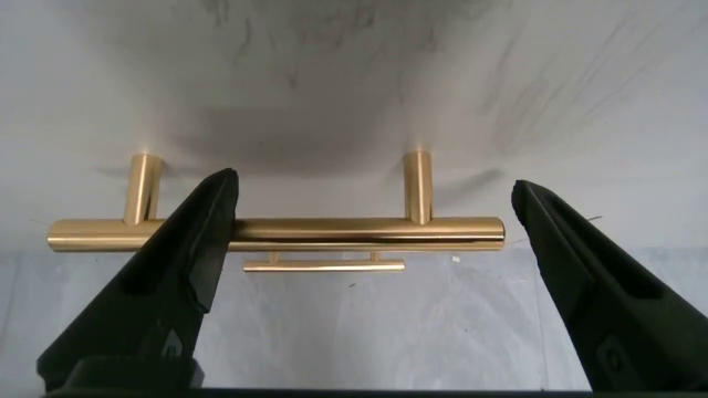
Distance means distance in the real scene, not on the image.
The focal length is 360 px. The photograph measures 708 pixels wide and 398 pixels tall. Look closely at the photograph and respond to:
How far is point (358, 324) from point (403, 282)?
9.3 cm

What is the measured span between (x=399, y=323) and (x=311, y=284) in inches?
5.79

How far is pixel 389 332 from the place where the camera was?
0.55 metres

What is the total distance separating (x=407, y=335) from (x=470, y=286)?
0.407 ft

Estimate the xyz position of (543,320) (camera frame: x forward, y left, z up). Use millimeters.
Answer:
(552, -294, -186)

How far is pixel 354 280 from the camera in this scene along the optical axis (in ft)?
1.83

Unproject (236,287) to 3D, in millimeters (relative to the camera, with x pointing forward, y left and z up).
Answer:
(547, 176, -135)

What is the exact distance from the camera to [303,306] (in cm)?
54.8

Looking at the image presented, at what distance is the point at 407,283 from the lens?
1.843 ft

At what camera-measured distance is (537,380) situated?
1.752ft

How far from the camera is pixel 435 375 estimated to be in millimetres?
533

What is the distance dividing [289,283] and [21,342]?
387 mm

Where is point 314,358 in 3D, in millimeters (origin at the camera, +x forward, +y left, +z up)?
(531, 55, -235)

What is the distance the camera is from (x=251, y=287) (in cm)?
54.7

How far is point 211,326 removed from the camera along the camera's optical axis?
529mm

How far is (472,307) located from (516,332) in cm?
7.3

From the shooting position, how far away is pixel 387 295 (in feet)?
1.83

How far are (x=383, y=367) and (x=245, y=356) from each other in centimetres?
20.4
